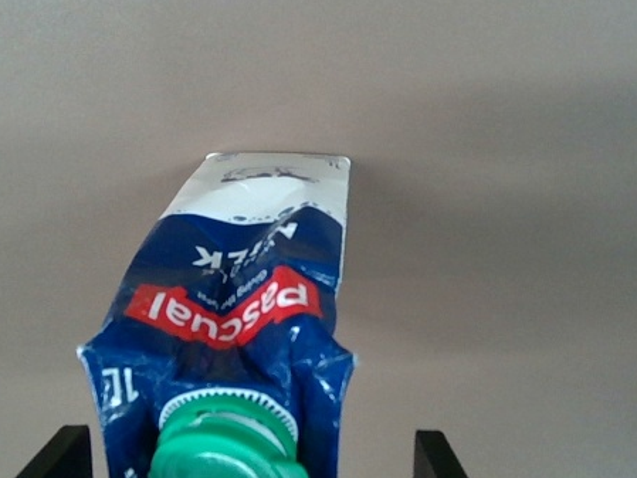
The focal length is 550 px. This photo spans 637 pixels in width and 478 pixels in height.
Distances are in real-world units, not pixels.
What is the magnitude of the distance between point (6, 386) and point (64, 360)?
4.8cm

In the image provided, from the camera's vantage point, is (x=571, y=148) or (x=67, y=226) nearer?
(x=571, y=148)

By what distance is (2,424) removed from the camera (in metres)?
0.354

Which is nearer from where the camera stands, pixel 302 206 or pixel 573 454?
pixel 302 206

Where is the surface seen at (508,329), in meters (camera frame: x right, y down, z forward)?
(0.108, 0.052, 0.317)

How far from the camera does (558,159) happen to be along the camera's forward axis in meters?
0.280

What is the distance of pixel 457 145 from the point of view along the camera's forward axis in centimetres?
27.9

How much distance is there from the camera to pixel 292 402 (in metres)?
0.117

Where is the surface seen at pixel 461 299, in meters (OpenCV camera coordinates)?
(0.080, 0.034, 0.311)

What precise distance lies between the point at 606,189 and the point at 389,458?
20.7 centimetres

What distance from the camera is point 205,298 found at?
0.475ft

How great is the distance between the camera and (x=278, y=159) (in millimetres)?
249

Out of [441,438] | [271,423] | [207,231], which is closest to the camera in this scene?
[271,423]

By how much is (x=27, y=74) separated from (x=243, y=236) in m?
0.174

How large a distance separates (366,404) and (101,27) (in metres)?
0.257

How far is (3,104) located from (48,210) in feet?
0.196

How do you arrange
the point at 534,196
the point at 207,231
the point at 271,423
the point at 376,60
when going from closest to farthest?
the point at 271,423 < the point at 207,231 < the point at 376,60 < the point at 534,196

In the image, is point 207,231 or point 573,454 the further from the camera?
point 573,454

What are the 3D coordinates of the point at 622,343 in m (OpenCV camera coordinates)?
(0.173, 0.060, 0.318)

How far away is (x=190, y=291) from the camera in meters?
0.144

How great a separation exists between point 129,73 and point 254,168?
9.6 cm

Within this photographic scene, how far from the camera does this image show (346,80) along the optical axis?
0.268 metres

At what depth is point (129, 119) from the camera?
0.277 meters
